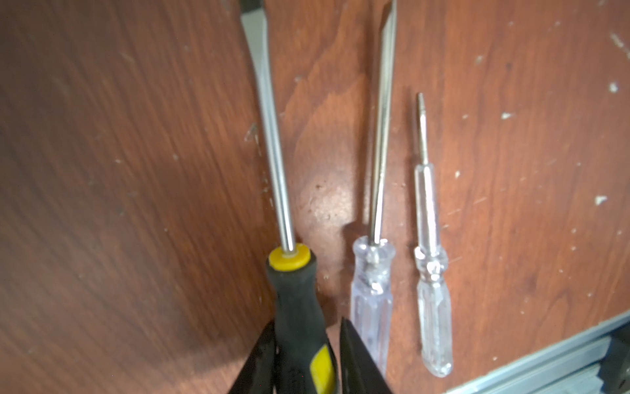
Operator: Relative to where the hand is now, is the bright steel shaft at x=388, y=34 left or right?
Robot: Right
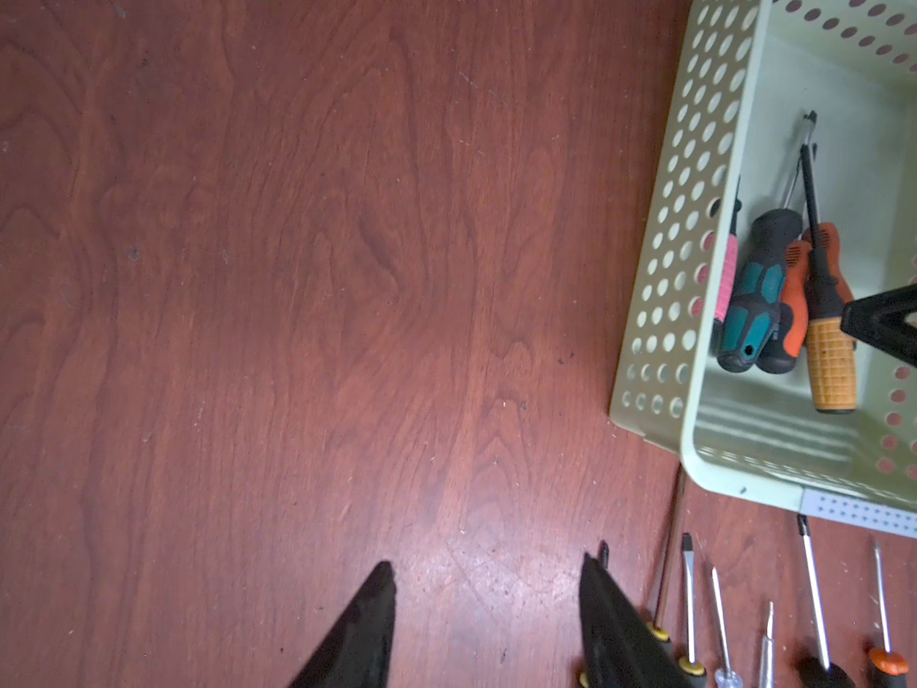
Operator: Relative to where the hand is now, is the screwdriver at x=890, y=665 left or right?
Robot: Right
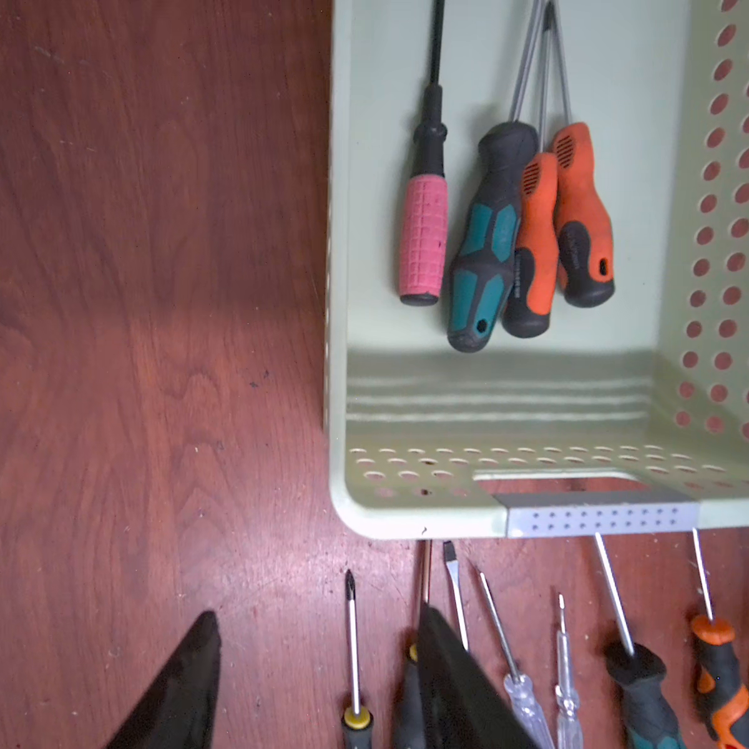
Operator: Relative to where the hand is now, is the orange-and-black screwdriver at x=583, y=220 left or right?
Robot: Right
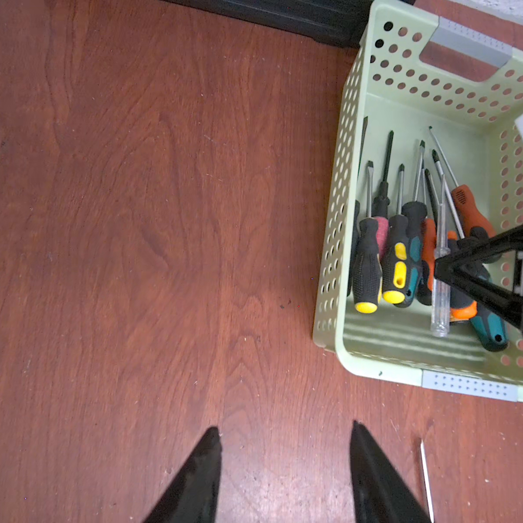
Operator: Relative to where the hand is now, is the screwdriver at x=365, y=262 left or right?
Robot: Right
